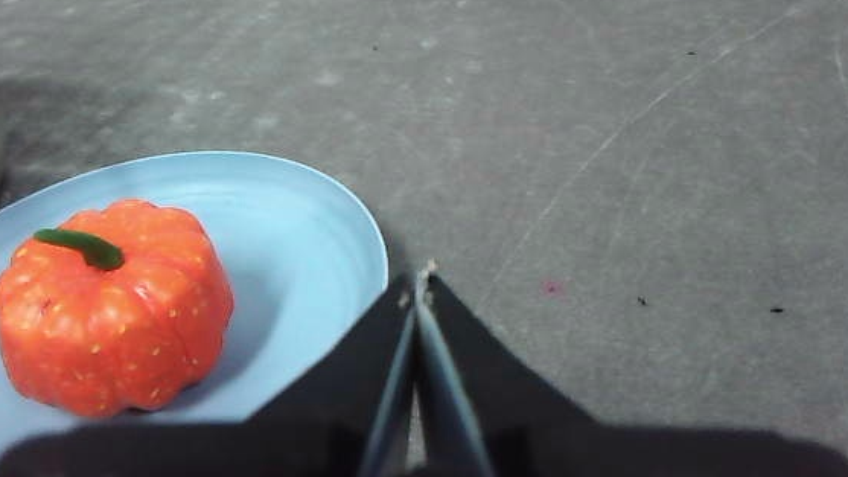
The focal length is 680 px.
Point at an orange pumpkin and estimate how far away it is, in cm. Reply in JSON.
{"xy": [111, 300], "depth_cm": 22.3}
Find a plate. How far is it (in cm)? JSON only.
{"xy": [299, 243], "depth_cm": 32.0}
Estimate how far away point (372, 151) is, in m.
0.388
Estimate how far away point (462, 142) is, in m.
0.390
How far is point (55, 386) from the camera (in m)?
0.222
